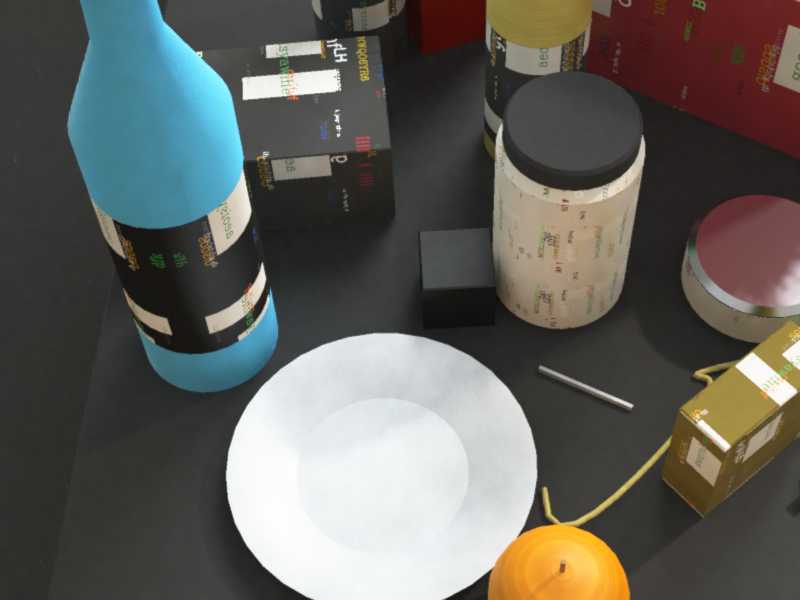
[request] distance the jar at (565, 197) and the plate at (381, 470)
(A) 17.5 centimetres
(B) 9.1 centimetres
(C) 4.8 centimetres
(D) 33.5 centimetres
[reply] A
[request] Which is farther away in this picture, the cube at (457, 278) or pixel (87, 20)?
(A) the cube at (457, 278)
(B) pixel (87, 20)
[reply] A
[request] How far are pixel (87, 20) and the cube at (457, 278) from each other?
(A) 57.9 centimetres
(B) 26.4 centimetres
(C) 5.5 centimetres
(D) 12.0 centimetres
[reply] B
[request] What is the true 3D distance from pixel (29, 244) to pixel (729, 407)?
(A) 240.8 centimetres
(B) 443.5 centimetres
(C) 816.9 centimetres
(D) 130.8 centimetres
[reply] D
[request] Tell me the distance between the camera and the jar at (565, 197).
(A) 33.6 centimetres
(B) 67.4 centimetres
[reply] B
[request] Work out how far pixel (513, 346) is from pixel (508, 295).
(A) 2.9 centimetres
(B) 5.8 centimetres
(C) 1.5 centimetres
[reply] A
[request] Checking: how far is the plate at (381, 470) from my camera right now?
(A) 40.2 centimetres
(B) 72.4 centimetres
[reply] B
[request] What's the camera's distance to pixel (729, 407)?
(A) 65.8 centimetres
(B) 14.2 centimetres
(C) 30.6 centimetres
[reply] A
